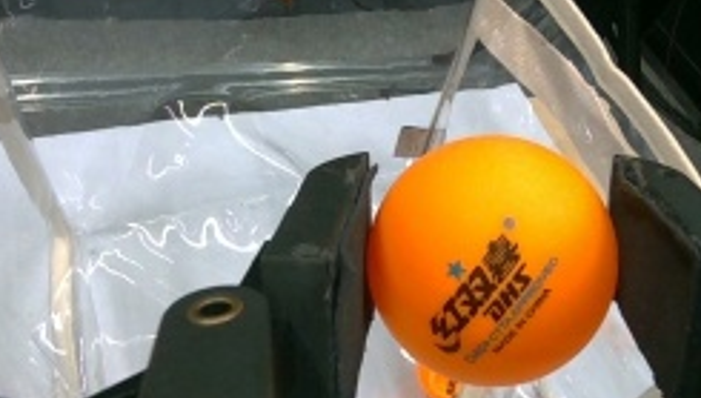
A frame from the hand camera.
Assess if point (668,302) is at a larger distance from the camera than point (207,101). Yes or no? no
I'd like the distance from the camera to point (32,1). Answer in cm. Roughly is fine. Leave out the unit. 27
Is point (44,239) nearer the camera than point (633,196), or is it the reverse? point (633,196)
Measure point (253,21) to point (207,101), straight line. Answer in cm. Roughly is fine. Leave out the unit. 8
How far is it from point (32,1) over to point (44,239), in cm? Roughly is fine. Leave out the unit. 15
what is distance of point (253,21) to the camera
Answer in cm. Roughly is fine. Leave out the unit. 34
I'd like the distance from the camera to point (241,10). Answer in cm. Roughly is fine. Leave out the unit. 33
